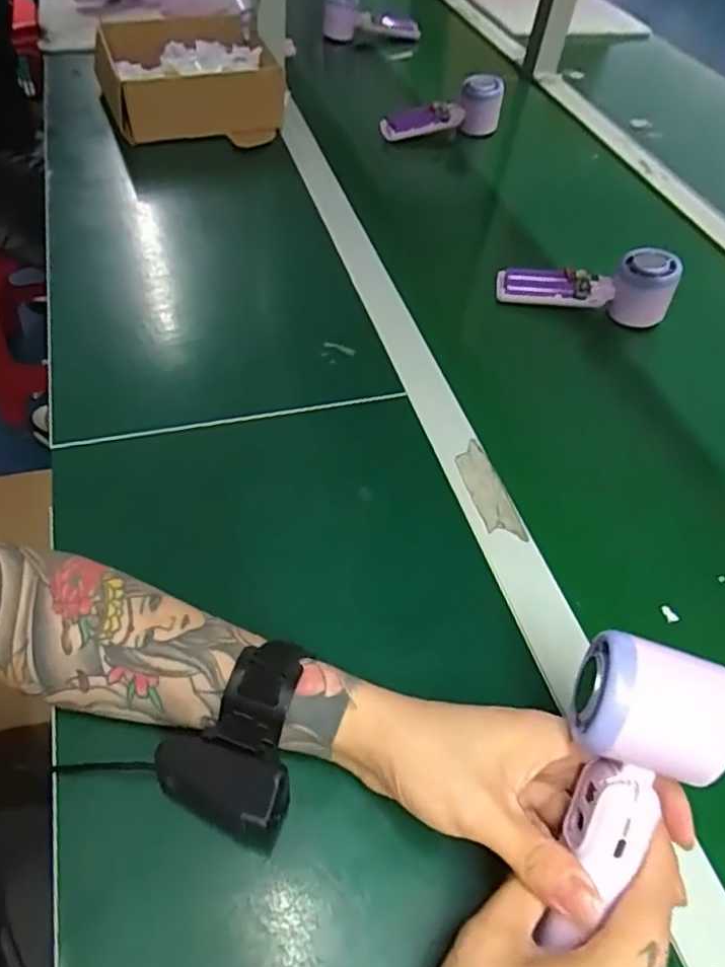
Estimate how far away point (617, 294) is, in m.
0.619
